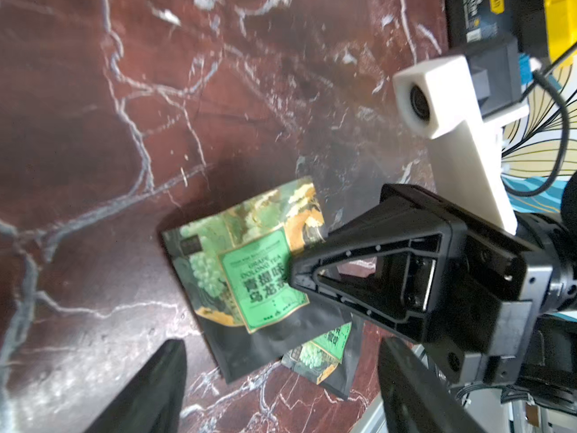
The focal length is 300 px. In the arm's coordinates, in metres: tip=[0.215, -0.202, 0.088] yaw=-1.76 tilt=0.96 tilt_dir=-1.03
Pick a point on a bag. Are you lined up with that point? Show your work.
Bag: pixel (230, 251)
Where the gripper would land, going straight down: (166, 301)
Error right in the image ≈ 0.021 m
Error up in the image ≈ 0.023 m
Image right, in the arm's axes = (cos(yaw), sin(yaw)) = (cos(-1.76), sin(-1.76)) = (-0.188, -0.982)
Image up, in the arm's axes = (-sin(yaw), cos(yaw)) = (0.982, -0.188)
Move = error right × image right + error up × image up = 0.021 × (-0.188, -0.982) + 0.023 × (0.982, -0.188) = (0.019, -0.025) m
Target = tip + move = (0.215, -0.202) + (0.019, -0.025) = (0.234, -0.227) m
Length of the move = √(0.019² + (-0.025)²) = 0.031 m
Lined up (within 0.02 m)? 0.031 ≥ 0.02, so no
